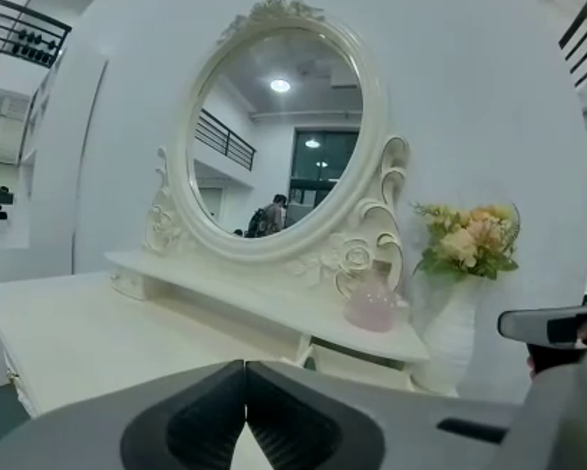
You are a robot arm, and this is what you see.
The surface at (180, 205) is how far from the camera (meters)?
Maybe 0.506m.

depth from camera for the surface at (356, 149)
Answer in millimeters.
The surface at (356, 149) sits about 397mm away.

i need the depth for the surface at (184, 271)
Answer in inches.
Depth: 17.2in.

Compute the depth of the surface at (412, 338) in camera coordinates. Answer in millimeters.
Maybe 307mm.

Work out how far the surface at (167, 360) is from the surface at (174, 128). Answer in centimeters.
59.4cm or so.

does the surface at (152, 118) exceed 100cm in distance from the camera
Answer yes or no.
no

